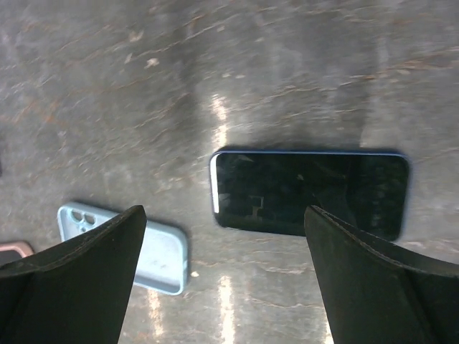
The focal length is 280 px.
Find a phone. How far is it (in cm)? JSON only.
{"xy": [263, 190], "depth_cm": 22.3}
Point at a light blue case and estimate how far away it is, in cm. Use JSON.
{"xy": [161, 271], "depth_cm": 29.4}
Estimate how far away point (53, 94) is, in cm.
27.0
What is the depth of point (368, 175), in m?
0.197
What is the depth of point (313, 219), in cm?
13.4
